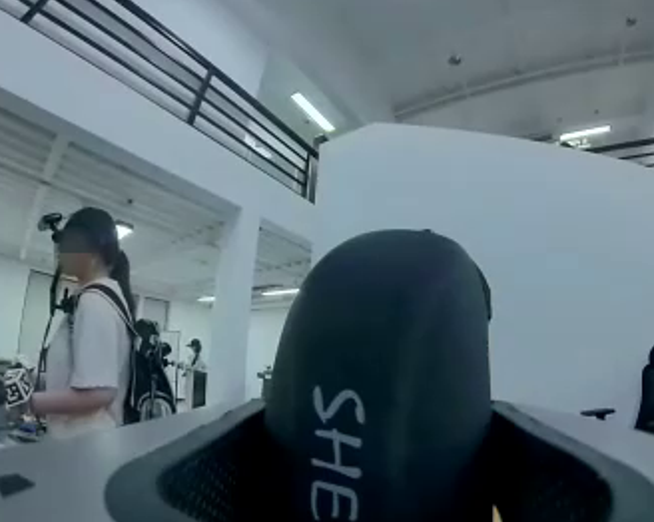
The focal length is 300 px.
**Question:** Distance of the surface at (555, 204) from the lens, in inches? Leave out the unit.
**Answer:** 71.1

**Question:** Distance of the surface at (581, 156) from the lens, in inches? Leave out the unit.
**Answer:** 69.3

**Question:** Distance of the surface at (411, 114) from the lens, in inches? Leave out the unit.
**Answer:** 210.6

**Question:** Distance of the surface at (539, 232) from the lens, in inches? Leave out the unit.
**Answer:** 72.1

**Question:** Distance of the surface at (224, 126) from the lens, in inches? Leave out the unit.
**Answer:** 108.4

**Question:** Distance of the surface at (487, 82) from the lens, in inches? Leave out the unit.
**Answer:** 171.4

